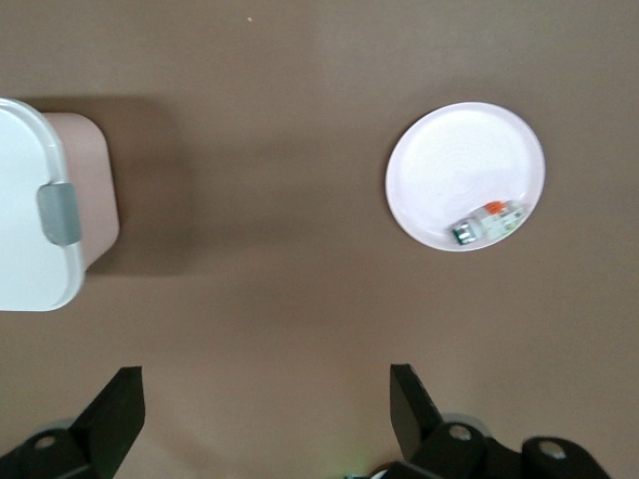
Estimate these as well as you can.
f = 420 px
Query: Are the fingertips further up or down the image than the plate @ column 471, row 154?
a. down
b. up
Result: a
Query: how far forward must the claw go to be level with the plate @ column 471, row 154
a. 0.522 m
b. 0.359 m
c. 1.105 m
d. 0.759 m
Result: b
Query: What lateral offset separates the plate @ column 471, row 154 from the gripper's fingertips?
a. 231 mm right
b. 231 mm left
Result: a
